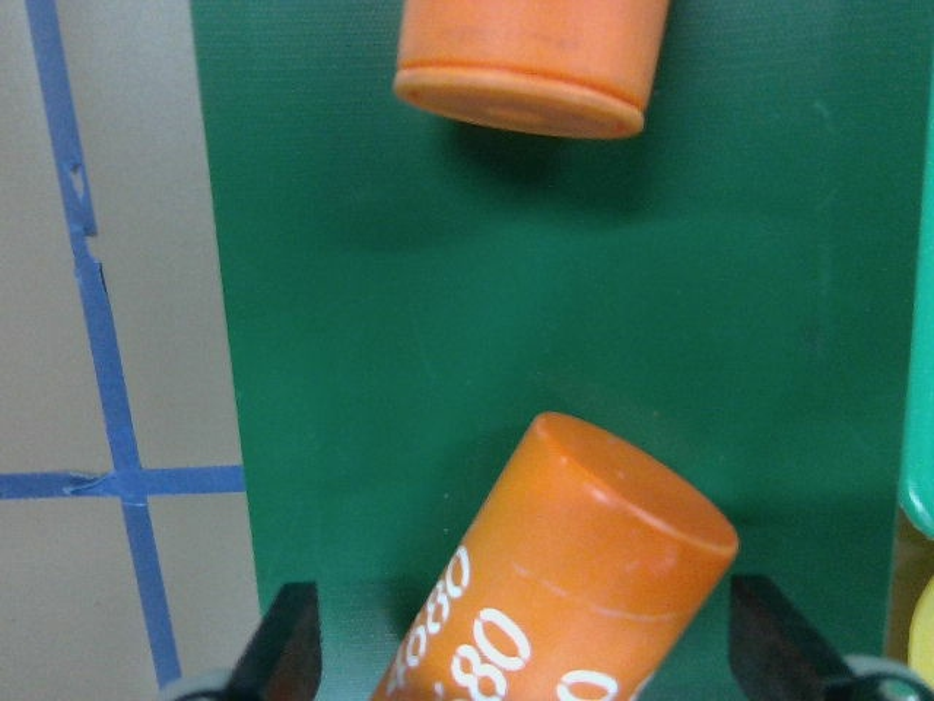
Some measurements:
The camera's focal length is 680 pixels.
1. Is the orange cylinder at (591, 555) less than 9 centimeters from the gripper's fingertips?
Yes.
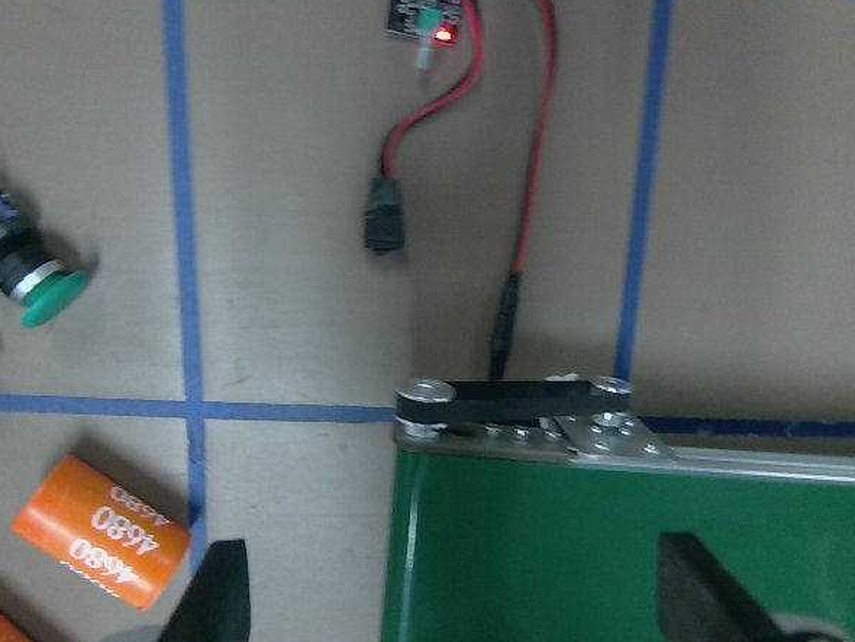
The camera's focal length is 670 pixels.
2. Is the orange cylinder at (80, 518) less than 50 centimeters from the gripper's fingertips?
Yes.
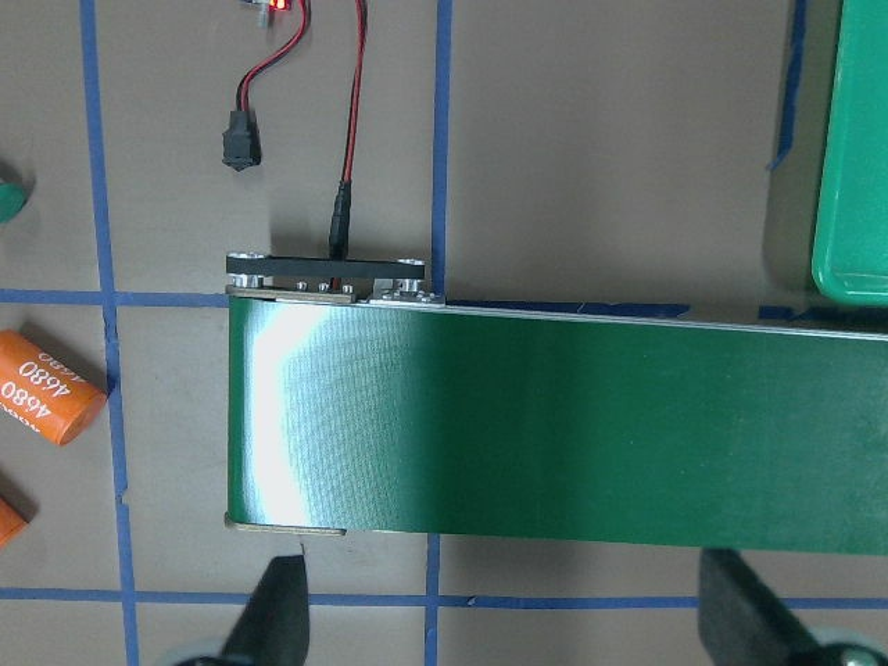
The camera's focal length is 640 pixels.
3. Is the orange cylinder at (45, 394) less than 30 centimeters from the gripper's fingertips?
No.
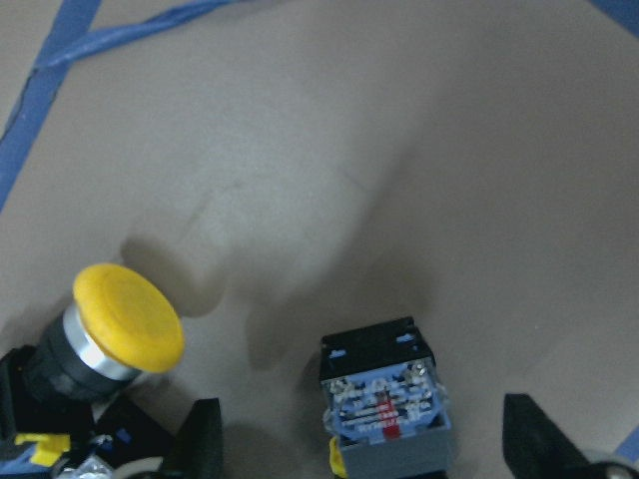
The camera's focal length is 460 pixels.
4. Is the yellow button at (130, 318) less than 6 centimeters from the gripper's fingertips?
No.
